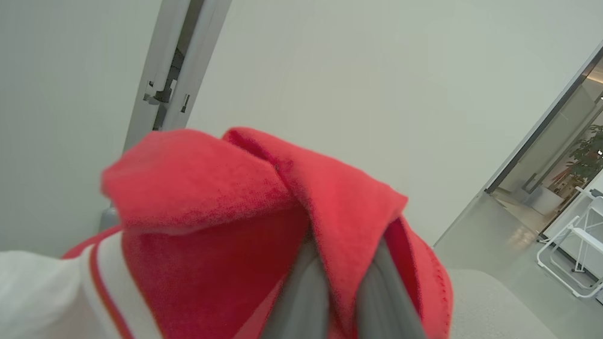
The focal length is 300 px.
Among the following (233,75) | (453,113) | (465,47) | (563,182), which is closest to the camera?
(233,75)

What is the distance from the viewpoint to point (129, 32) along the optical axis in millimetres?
436

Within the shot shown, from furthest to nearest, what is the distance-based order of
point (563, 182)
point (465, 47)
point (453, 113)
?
point (563, 182)
point (453, 113)
point (465, 47)

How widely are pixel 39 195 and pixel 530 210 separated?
482.2cm

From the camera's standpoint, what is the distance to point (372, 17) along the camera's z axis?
0.517m

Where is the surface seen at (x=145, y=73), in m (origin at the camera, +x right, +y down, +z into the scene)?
(-0.237, -0.147, 0.473)

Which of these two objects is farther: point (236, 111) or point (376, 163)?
point (376, 163)

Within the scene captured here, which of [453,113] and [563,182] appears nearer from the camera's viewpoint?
[453,113]

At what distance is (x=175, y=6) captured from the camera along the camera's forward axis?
0.436m

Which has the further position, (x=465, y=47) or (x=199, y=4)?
(x=465, y=47)

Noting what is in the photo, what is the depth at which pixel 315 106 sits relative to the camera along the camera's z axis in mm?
591

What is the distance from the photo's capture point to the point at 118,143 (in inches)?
20.44

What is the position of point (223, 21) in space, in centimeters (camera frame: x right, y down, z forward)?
(-11.8, -22.6, 46.1)

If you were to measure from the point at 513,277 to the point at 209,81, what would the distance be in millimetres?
2460

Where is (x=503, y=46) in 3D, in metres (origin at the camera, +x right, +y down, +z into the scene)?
(0.475, -0.292, 0.644)

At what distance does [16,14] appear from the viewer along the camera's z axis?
1.262ft

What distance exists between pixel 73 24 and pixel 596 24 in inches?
45.59

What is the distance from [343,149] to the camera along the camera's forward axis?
0.676 m

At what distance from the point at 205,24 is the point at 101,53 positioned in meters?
0.151

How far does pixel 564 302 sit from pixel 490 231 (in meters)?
0.818

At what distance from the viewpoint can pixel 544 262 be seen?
2.484m

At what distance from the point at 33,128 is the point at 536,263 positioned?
3.319m

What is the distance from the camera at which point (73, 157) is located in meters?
0.507
